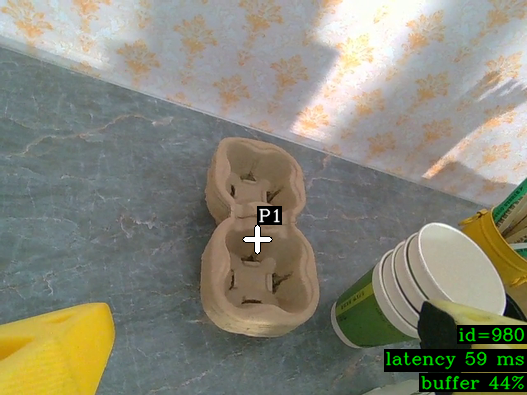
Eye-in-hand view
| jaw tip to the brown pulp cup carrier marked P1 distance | 234 mm |
